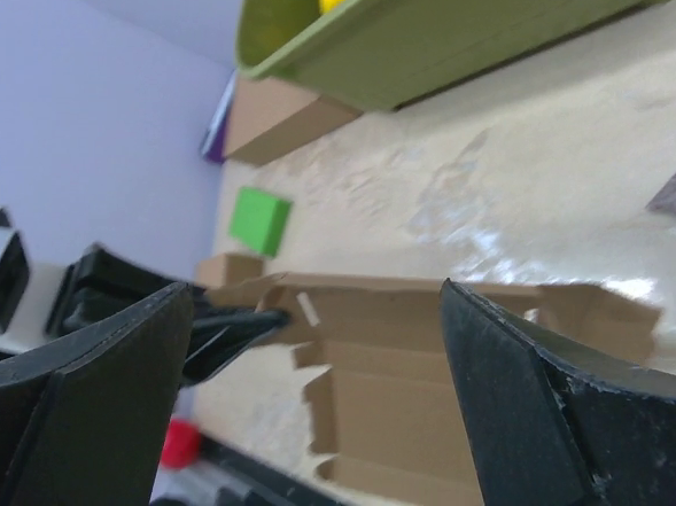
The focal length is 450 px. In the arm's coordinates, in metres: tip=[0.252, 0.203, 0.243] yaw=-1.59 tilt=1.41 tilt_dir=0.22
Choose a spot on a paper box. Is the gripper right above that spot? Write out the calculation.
Paper box: pixel (386, 414)
Where the gripper would land: (627, 353)
Error right in the image ≈ -0.127 m
Error up in the image ≈ -0.032 m
Image right, in the arm's axes = (cos(yaw), sin(yaw)) = (cos(-1.59), sin(-1.59)) = (-0.019, -1.000)
Image up, in the arm's axes = (-sin(yaw), cos(yaw)) = (1.000, -0.019)
Move = error right · image right + error up · image up = -0.127 · (-0.019, -1.000) + (-0.032) · (1.000, -0.019) = (-0.030, 0.128) m
Target = tip + move = (0.252, 0.203) + (-0.030, 0.128) = (0.222, 0.331) m
Length of the move = √((-0.030)² + 0.128²) = 0.131 m
Lined up (within 0.02 m)? 0.131 ≥ 0.02, so no
